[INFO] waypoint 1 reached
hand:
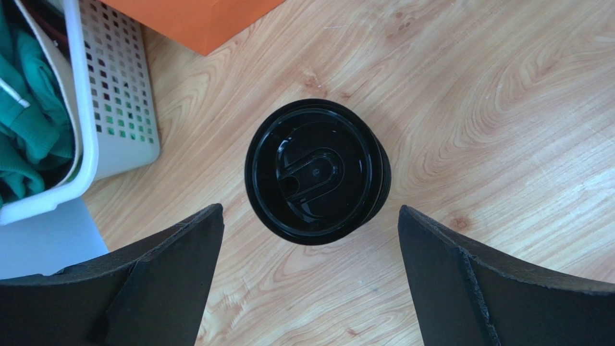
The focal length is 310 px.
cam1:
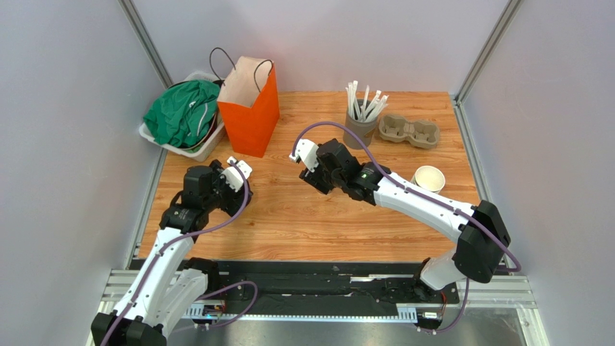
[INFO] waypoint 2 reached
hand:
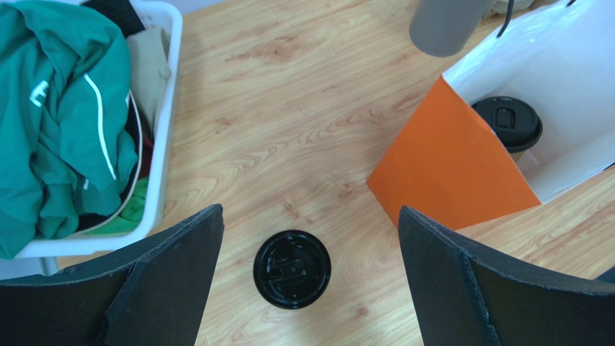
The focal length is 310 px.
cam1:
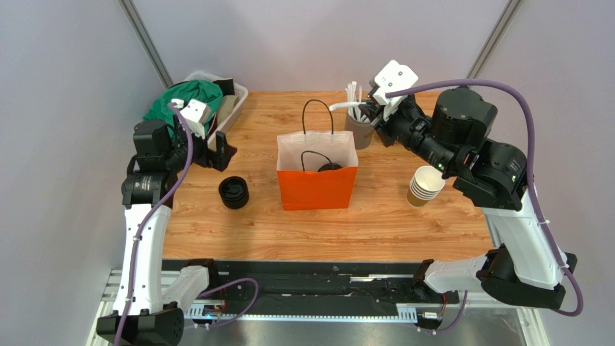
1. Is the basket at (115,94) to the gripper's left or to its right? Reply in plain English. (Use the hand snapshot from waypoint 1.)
The answer is left.
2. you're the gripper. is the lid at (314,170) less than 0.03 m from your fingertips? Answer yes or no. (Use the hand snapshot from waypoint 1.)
no
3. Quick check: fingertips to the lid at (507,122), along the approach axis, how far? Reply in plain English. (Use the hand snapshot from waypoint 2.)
0.211 m.
